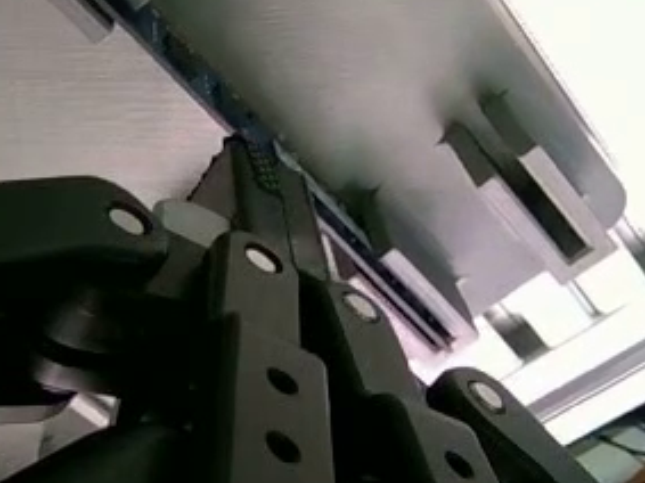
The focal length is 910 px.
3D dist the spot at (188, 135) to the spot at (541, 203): 8 cm
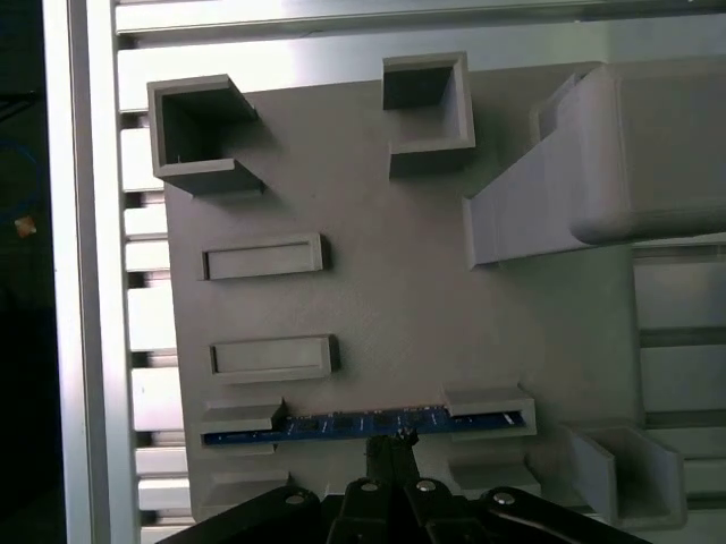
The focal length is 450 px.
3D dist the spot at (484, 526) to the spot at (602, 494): 10 cm
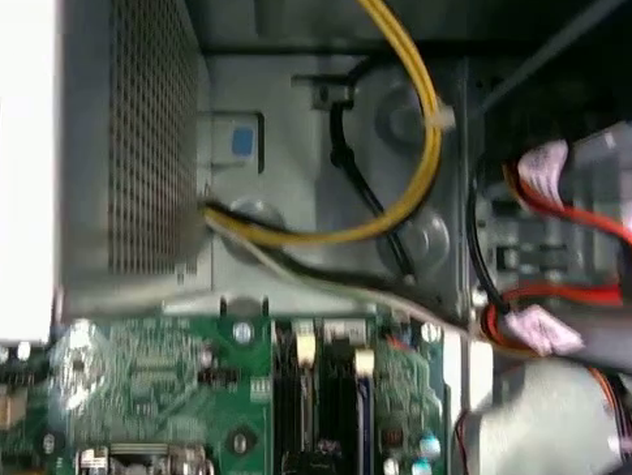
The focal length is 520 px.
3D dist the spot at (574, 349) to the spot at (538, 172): 5 cm
